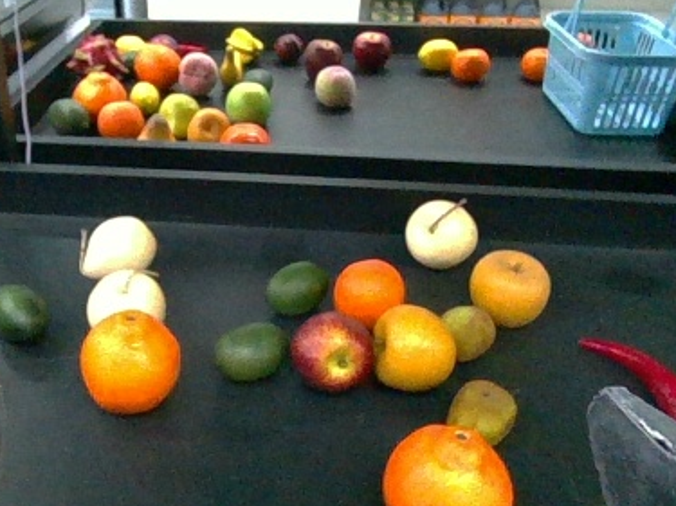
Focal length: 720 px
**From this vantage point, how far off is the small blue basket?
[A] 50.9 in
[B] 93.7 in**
A

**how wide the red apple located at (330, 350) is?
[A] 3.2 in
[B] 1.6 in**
A

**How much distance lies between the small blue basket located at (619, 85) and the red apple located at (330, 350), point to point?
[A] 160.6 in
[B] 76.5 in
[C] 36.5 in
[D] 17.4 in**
C

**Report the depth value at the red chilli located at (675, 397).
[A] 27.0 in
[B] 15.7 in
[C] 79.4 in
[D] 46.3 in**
A

